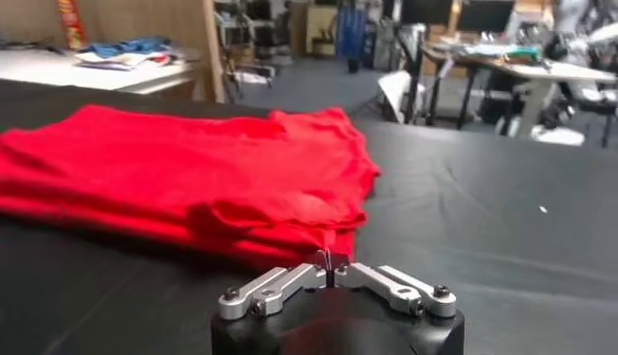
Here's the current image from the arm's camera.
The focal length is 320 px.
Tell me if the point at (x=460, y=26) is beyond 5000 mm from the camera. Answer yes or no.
no
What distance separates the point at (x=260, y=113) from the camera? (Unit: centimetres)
61.5 cm
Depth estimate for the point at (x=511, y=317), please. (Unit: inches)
8.8 in
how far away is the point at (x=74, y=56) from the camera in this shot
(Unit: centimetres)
117.4 cm
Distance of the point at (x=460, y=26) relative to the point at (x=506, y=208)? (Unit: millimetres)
3653 mm
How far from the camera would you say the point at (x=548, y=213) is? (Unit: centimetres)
34.2 cm
